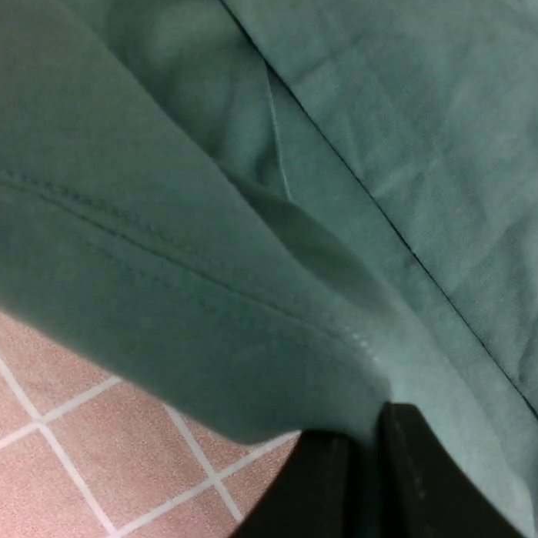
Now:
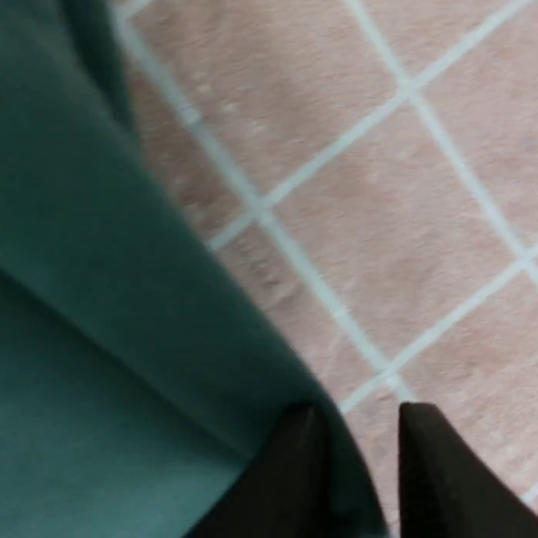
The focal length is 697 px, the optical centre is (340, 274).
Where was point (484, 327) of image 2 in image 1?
out of view
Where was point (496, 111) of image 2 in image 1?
out of view
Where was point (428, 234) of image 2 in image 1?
out of view
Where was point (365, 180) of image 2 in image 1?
out of view
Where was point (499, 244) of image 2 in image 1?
out of view
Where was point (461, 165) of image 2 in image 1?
out of view
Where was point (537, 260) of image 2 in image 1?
out of view
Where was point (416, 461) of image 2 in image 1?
on the gripper
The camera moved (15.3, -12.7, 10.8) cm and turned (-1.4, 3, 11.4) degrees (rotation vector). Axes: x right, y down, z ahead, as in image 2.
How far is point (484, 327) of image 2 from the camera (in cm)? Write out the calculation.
Match in image 1: out of view, so can't triangulate
Depth ≈ 16.8 cm
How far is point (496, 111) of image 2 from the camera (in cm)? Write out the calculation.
Match in image 1: out of view, so can't triangulate
Depth ≈ 16.2 cm
